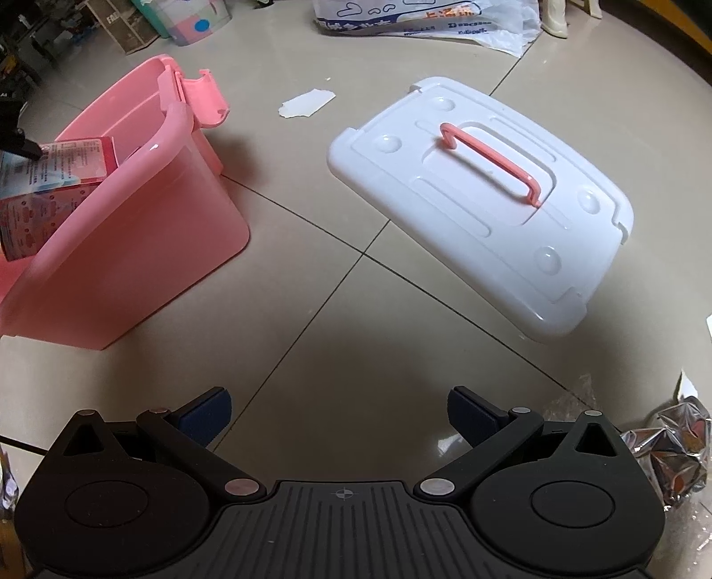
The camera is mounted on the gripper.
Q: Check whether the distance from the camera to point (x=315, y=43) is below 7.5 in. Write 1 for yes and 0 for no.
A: 0
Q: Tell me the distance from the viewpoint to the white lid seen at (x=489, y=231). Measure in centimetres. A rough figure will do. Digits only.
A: 24
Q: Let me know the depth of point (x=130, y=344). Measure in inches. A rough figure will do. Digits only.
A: 12
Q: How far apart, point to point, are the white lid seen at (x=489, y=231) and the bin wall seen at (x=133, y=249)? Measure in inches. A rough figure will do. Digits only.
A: 11
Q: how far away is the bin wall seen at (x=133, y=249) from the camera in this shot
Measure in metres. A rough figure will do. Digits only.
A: 0.21
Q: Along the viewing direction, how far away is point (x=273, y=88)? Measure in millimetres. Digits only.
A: 382
